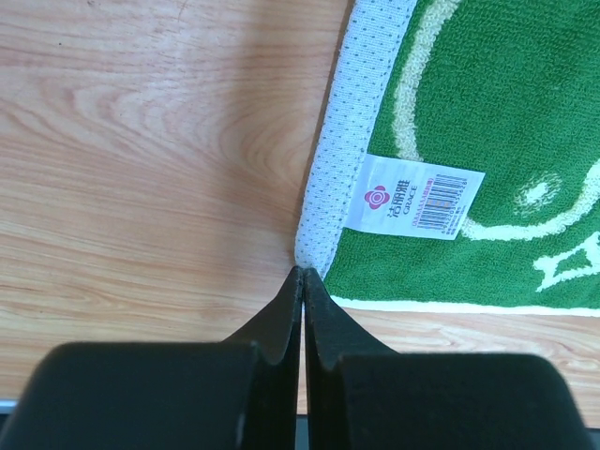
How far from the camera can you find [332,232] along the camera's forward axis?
0.141m

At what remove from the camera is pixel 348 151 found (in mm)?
124

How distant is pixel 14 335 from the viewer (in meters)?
0.163

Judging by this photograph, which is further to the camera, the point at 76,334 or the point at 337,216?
the point at 76,334

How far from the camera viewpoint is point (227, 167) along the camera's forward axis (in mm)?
128

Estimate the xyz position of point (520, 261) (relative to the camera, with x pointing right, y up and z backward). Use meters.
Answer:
(0.099, -0.015, -0.167)

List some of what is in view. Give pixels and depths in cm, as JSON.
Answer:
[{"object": "towel", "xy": [487, 112], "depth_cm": 12.5}]

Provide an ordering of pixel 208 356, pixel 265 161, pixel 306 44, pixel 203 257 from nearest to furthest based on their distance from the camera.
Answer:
pixel 208 356, pixel 306 44, pixel 265 161, pixel 203 257

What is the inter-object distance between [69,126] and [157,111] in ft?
0.092

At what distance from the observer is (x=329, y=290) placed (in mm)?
163

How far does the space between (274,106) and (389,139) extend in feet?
0.133

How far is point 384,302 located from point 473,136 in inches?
3.27

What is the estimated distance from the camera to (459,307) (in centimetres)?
18.2

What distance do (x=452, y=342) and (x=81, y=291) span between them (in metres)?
0.187

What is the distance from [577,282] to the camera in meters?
0.180

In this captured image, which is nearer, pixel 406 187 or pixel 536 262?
pixel 406 187

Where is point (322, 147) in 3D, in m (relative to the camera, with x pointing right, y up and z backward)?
(0.006, 0.027, -0.123)

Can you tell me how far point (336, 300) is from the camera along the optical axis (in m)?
0.167
